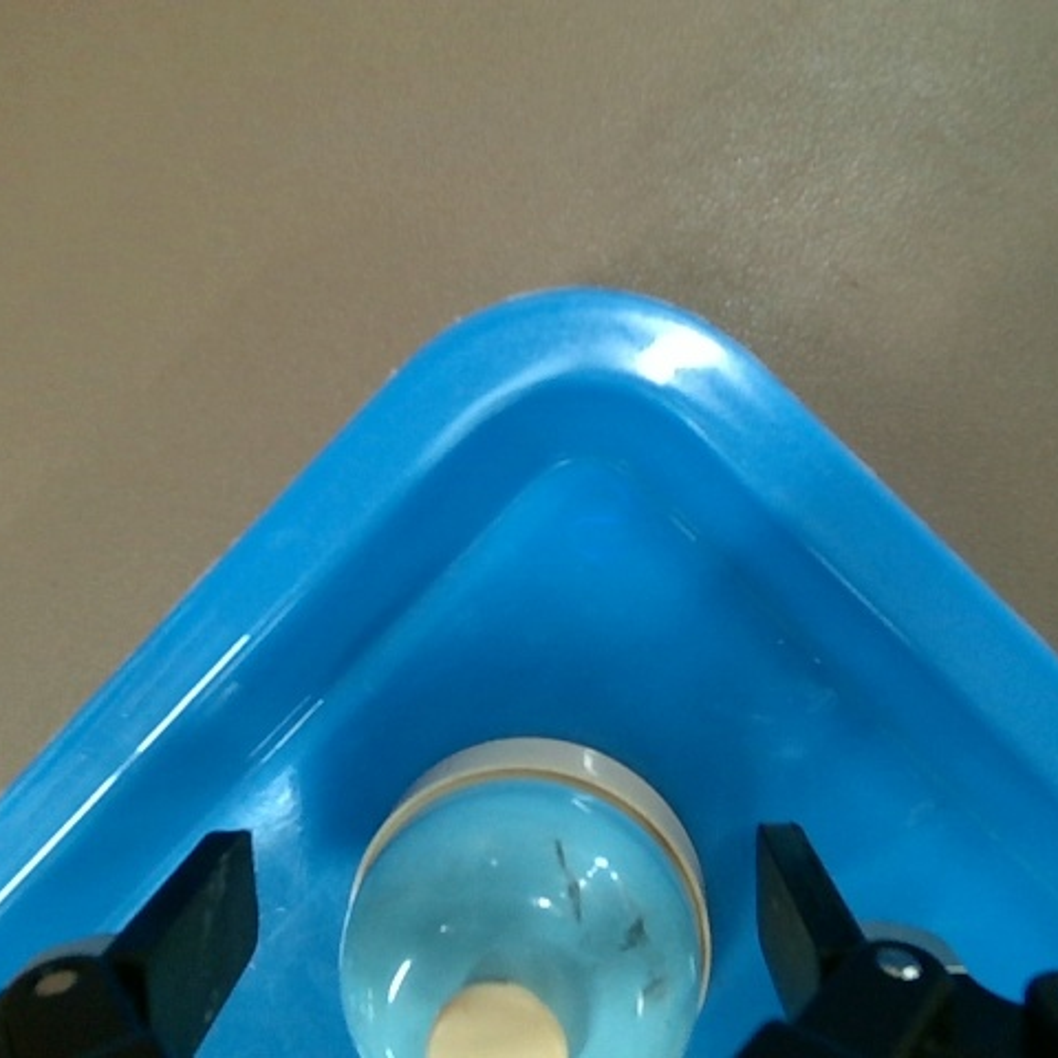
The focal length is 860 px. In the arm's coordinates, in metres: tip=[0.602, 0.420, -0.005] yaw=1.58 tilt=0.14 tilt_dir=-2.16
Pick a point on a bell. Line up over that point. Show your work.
Bell: pixel (525, 882)
Where the gripper would land: (506, 842)
Error right in the image ≈ 0.009 m
Error up in the image ≈ 0.008 m (measured in the arm's xy plane; from this camera angle, the point appears below the landing spot)
Image right, in the arm's axes = (cos(yaw), sin(yaw)) = (cos(1.58), sin(1.58)) = (-0.009, 1.000)
Image up, in the arm's axes = (-sin(yaw), cos(yaw)) = (-1.000, -0.009)
Move = error right * image right + error up * image up = 0.009 * (-0.009, 1.000) + 0.008 * (-1.000, -0.009) = (-0.008, 0.009) m
Goal = tip + move = (0.602, 0.420) + (-0.008, 0.009) = (0.594, 0.429) m
Length of the move = sqrt((-0.008)^2 + 0.009^2) = 0.012 m
Lined up before the move (within 0.02 m)? 0.012 < 0.02, so yes
